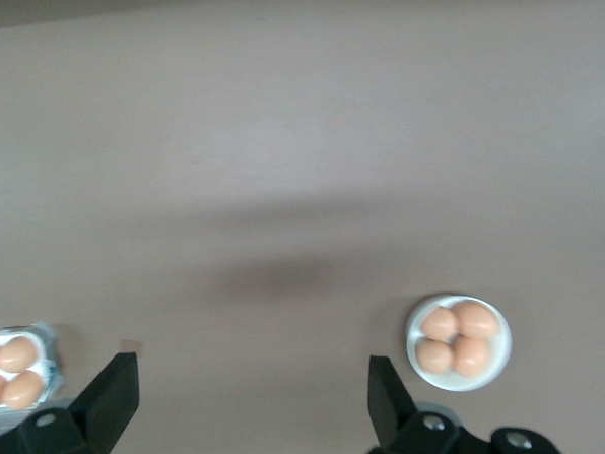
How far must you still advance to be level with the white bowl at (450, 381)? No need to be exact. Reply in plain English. The remaining forward travel before the fingers are even with the white bowl at (450, 381) is 30 centimeters.
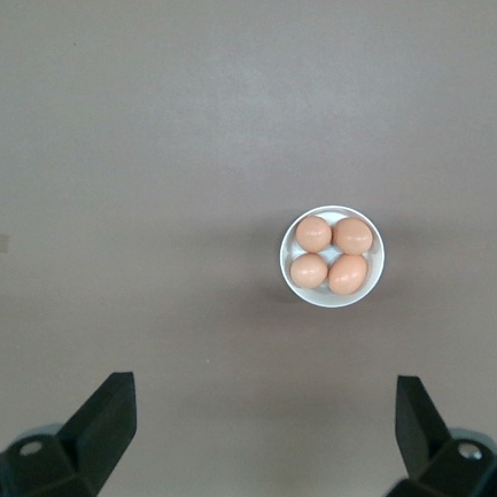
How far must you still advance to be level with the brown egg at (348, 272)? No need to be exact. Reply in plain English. The remaining forward travel before the fingers are even with the brown egg at (348, 272) is 34 centimeters.
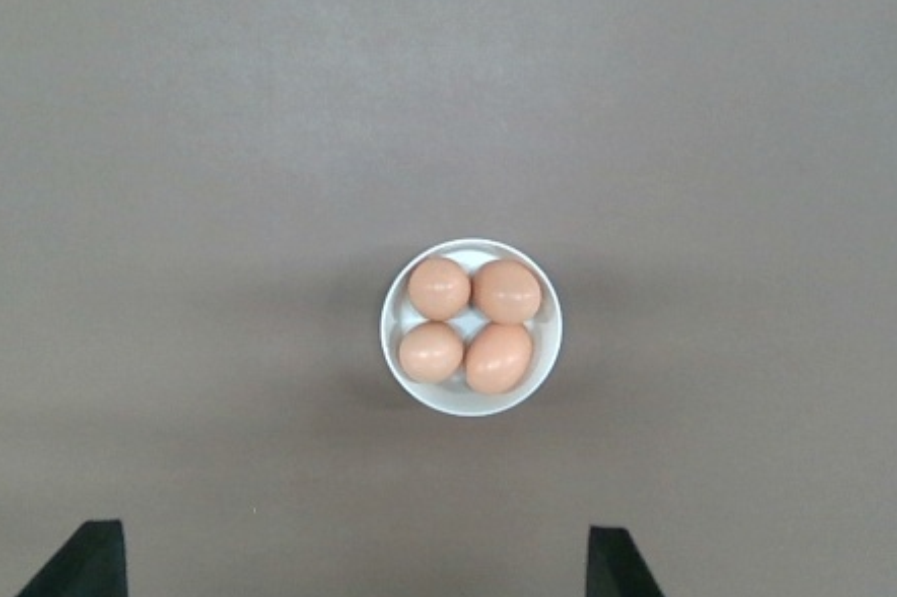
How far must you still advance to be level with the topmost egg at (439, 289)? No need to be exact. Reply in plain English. The remaining forward travel before the fingers are even with the topmost egg at (439, 289) is 35 centimeters.
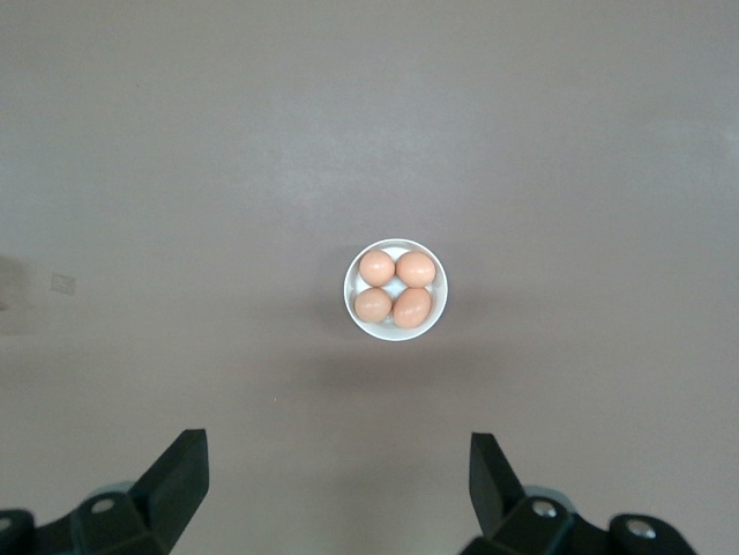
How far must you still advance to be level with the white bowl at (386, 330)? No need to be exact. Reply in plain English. The remaining forward travel before the fingers are even with the white bowl at (386, 330) is 37 centimeters.
